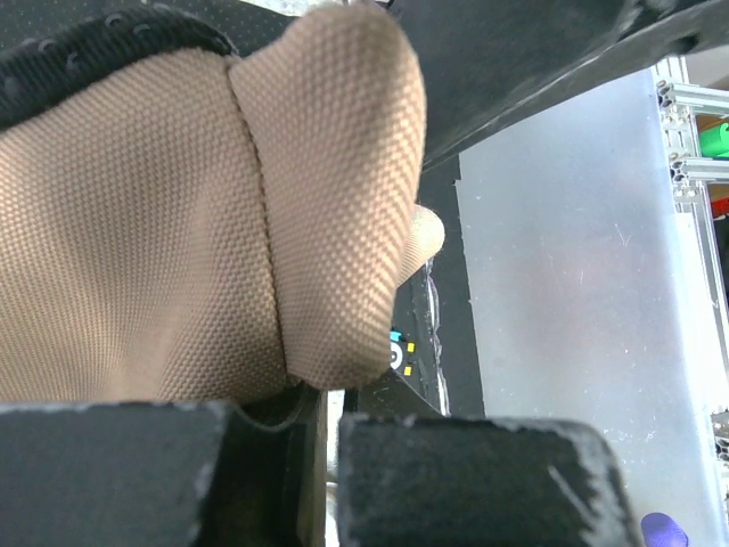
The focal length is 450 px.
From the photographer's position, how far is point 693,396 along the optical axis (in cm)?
64.3

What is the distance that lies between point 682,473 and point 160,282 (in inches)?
30.28

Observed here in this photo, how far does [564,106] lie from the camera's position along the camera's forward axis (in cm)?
61.7

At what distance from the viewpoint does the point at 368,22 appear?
0.07 meters

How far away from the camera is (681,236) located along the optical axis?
2.211 feet

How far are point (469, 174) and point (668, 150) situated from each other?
0.38m

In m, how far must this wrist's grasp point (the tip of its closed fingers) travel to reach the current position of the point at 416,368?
0.36

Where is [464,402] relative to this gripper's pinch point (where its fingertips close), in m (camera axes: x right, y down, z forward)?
(0.121, 0.127, 0.359)

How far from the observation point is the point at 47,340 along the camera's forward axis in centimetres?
9.5

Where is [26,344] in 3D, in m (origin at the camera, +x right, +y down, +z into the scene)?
(-0.071, 0.014, 0.093)

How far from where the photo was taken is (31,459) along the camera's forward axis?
0.103 feet

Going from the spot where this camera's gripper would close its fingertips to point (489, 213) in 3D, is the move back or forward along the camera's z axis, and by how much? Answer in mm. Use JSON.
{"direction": "forward", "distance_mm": 402}

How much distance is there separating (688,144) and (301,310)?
84.5 centimetres

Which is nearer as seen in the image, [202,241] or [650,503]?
[202,241]

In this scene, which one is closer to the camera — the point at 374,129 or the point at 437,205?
the point at 374,129

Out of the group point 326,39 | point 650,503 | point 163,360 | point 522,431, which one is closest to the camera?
point 522,431

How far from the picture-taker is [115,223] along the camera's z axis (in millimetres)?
85

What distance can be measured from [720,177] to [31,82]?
891 mm

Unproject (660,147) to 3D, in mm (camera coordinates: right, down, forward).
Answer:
(458, -198, 680)

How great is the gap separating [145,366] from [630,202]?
2.332 feet

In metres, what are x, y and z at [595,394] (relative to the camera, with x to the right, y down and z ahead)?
(0.303, 0.155, 0.578)

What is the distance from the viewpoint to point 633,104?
26.36 inches

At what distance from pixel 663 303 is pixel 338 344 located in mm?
715

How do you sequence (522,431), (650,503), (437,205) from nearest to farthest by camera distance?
1. (522,431)
2. (437,205)
3. (650,503)

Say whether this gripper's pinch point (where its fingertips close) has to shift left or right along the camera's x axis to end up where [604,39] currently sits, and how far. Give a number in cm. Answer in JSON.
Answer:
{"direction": "right", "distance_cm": 5.1}

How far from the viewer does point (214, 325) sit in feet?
0.28
